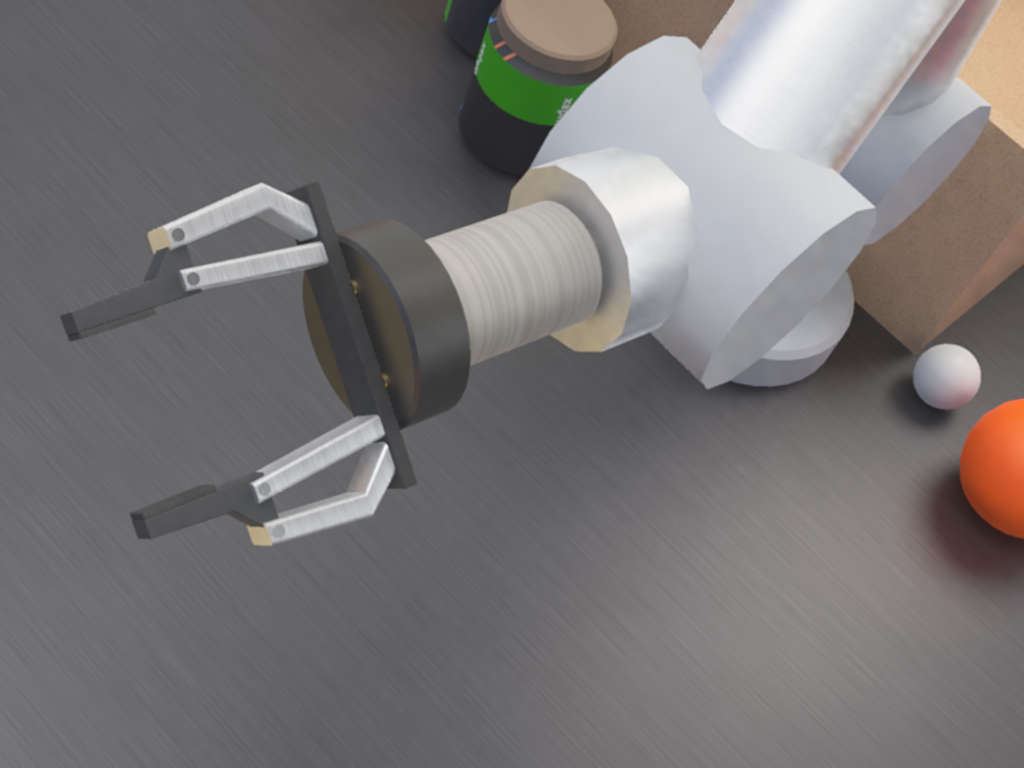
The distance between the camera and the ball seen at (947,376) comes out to 38.2 inches.
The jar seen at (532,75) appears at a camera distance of 37.4 inches.
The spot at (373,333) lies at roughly 22.0 inches from the camera.
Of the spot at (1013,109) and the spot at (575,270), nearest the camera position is the spot at (575,270).
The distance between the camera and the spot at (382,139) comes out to 39.7 inches.
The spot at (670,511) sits 35.5 inches from the camera.
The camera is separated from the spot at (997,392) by 40.2 inches.
